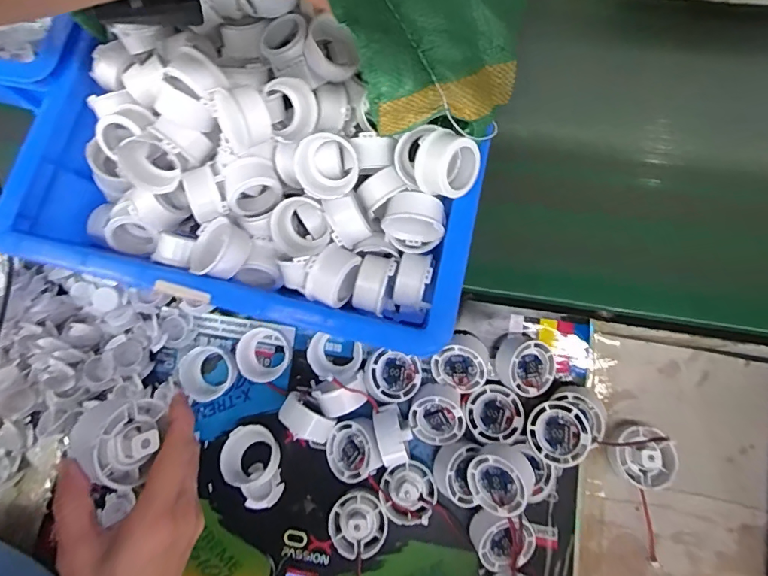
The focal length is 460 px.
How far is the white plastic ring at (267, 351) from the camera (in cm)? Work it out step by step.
Opposite edges: (264, 325), (264, 383)
Physical span ≈ 6.1 cm
Span in pixels = 383 − 325 = 58 px
Depth = focal length × physical span / span in pixels = 460 × 6.1 / 58 = 48.4 cm
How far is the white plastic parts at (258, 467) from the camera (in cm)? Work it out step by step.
Opposite edges: (251, 423), (251, 510)
Physical span ≈ 8.6 cm
Span in pixels = 510 − 423 = 87 px
Depth = focal length × physical span / span in pixels = 460 × 8.6 / 87 = 45.5 cm
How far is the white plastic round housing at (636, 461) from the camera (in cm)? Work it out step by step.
Opposite edges: (609, 456), (677, 456)
Physical span ≈ 6.5 cm
Span in pixels = 677 − 609 = 68 px
Depth = focal length × physical span / span in pixels = 460 × 6.5 / 68 = 44.0 cm
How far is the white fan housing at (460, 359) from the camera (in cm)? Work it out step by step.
Opposite edges: (462, 332), (462, 394)
Physical span ≈ 6.1 cm
Span in pixels = 394 − 332 = 62 px
Depth = focal length × physical span / span in pixels = 460 × 6.1 / 62 = 45.3 cm
